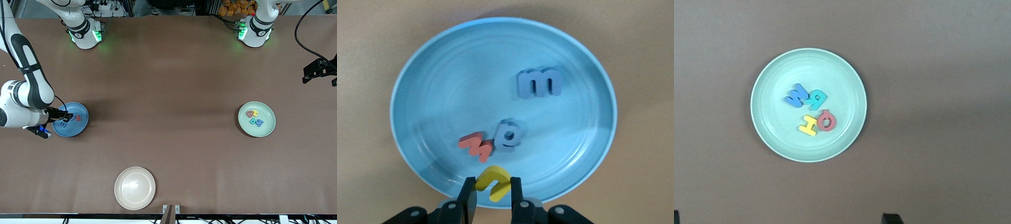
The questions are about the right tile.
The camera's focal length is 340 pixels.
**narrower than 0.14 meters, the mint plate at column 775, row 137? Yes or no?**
No

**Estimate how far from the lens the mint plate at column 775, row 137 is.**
From the lens, the mint plate at column 775, row 137 is about 611 millimeters away.

